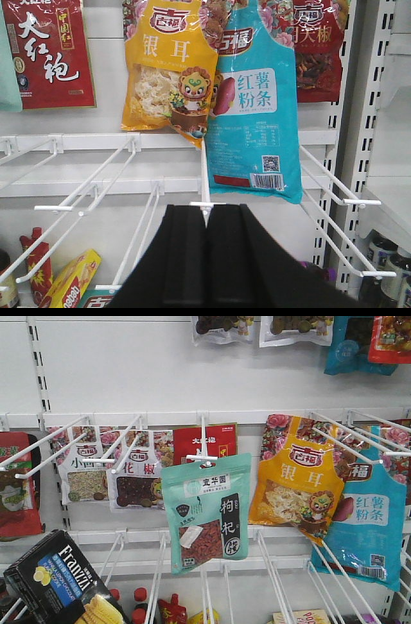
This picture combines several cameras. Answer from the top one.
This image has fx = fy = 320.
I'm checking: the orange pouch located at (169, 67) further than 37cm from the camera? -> Yes.
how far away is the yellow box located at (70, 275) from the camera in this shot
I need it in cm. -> That's 64.6cm.
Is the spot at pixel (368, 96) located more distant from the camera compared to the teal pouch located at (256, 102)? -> Yes.
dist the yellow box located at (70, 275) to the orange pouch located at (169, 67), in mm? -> 467mm or so.
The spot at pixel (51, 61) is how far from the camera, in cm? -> Roughly 54.4cm.
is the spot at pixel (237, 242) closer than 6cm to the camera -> No.
